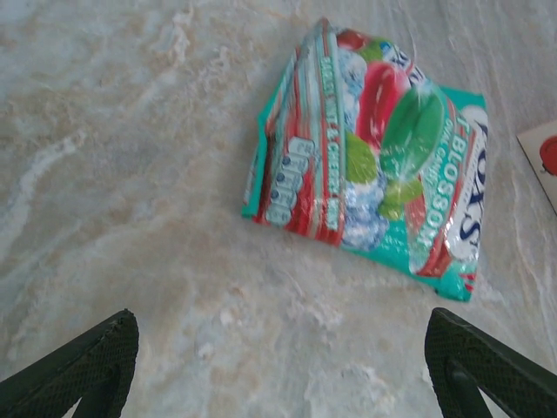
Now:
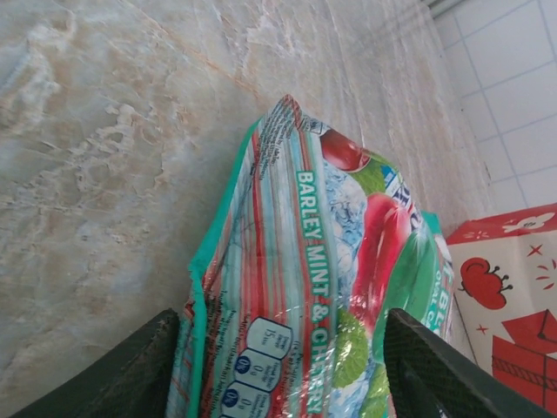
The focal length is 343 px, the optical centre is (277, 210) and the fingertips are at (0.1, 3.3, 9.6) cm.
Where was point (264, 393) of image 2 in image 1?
[299, 174]
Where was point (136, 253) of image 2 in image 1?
[236, 122]
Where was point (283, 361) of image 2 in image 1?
[309, 159]
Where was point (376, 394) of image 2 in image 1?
[390, 198]
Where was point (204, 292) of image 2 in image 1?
[266, 132]
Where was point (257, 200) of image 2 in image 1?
[296, 80]
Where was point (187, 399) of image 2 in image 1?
[255, 177]
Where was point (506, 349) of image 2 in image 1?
out of view
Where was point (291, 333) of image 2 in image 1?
[313, 144]
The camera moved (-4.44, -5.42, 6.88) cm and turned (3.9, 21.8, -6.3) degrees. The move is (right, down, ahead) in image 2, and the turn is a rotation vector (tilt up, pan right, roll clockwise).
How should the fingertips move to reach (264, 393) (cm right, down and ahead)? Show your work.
Same point in image 1: (299, 174)
Lens distortion: small
Without the rotation = (299, 174) rotated by (-3.9, -21.8, 6.3) degrees = (168, 192)
Shift in y = 192 - 393 = -201 px
Pixels from centre = 192 - 210 = -18 px
Depth = (focal length · move down - pixels from centre · move ahead) / shift = (343 · (-5.42) - (-18) · 6.88) / (-201) = (-1859.06 - (-123.84)) / (-201) = -1735.22 / (-201) = 8.6 cm
Right of the camera = (x - centre x) · depth / focal length = (264 - 277) · 8.6 / 343 = -0.3 cm
Down from the camera = (y - centre y) · depth / focal length = (393 - 210) · 8.6 / 343 = 4.6 cm
From the fingertips = (right, down, depth) - fingertips = (-0.3, 4.6, 8.6) - (0.1, 3.3, 9.6) = (-0.4, 1.3, -1.0) cm
Between the fingers? yes
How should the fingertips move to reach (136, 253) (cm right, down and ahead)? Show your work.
Same point in image 1: (236, 122)
Lens distortion: small
Without the rotation = (236, 122) rotated by (-3.9, -21.8, 6.3) degrees = (103, 125)
Shift in y = 125 - 253 = -128 px
Pixels from centre = 125 - 210 = -85 px
Depth = (focal length · move down - pixels from centre · move ahead) / shift = (343 · (-5.42) - (-85) · 6.88) / (-128) = (-1859.06 - (-584.8)) / (-128) = -1274.26 / (-128) = 10.0 cm
Right of the camera = (x - centre x) · depth / focal length = (136 - 277) · 10.0 / 343 = -4.1 cm
Down from the camera = (y - centre y) · depth / focal length = (253 - 210) · 10.0 / 343 = 1.3 cm
From the fingertips = (right, down, depth) - fingertips = (-4.1, 1.3, 10.0) - (0.1, 3.3, 9.6) = (-4.2, -2.0, 0.4) cm
Between the fingers? maybe
